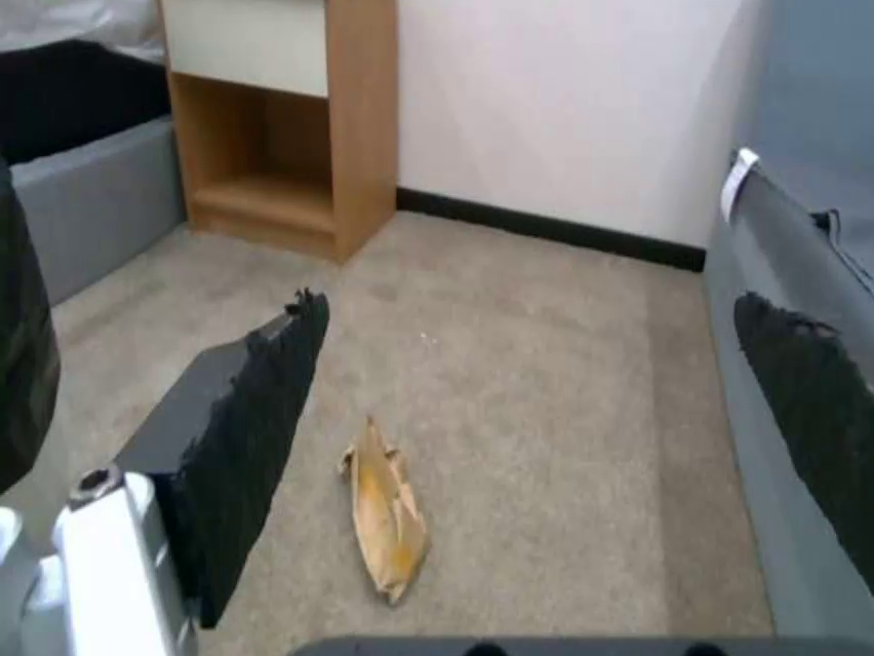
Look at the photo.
Is the tan curled scrap more than 0.05 metres wide, edge to edge?
Yes.
